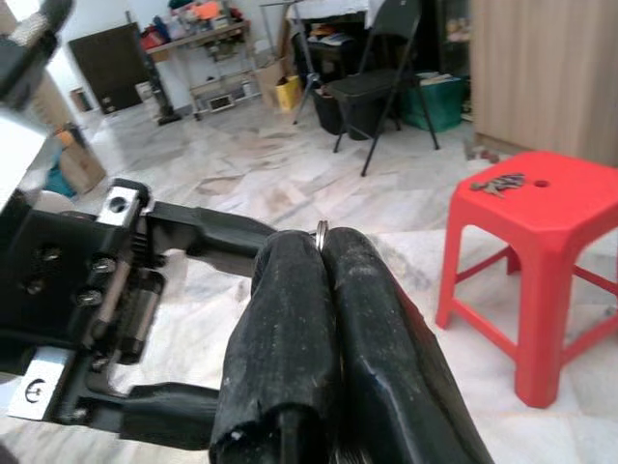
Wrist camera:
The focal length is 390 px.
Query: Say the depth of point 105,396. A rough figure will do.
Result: About 12 cm.
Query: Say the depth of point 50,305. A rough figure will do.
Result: About 12 cm.
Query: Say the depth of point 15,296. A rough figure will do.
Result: About 11 cm.
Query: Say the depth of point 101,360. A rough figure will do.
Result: About 13 cm.
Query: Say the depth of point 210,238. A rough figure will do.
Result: About 15 cm.
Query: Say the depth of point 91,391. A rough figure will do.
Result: About 12 cm.
